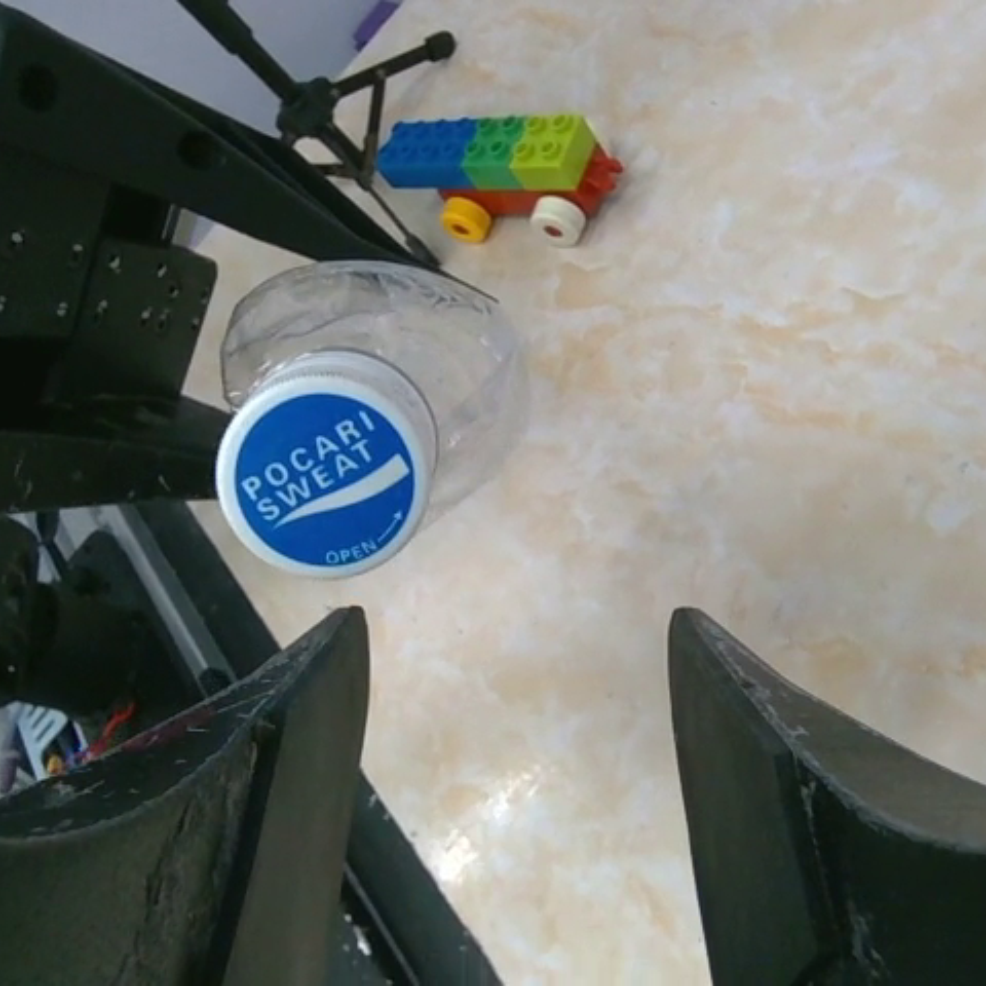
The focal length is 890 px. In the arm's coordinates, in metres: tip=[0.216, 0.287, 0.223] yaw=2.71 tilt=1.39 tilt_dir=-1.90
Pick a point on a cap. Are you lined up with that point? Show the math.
Cap: at (327, 442)
Going straight down, the gripper lands at: (800, 807)
Error right in the picture ~ -0.005 m
Error up in the picture ~ 0.010 m
Picture right, in the arm's axes = (cos(yaw), sin(yaw)) = (cos(2.71), sin(2.71)) = (-0.908, 0.418)
Picture up, in the arm's axes = (-sin(yaw), cos(yaw)) = (-0.418, -0.908)
Move = error right * picture right + error up * picture up = -0.005 * (-0.908, 0.418) + 0.010 * (-0.418, -0.908) = (0.000, -0.011) m
Target = tip + move = (0.216, 0.287) + (0.000, -0.011) = (0.216, 0.276) m
Distance to move = sqrt(0.000**2 + (-0.011)**2) = 0.011 m
Lined up (within 0.02 m)? 0.011 < 0.02, so yes
